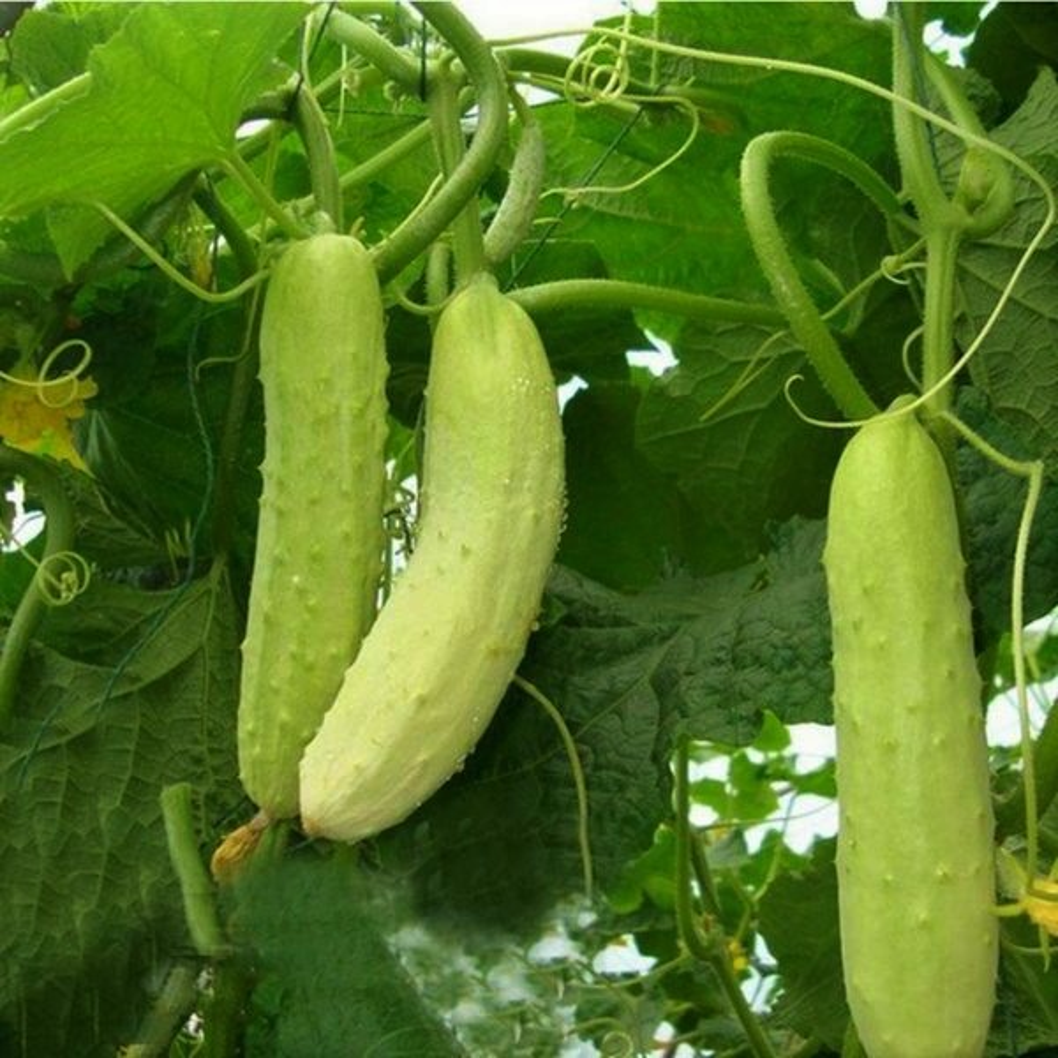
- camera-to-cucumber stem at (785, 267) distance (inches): 40.0
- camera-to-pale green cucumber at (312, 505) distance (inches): 38.1
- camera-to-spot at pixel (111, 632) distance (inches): 47.3
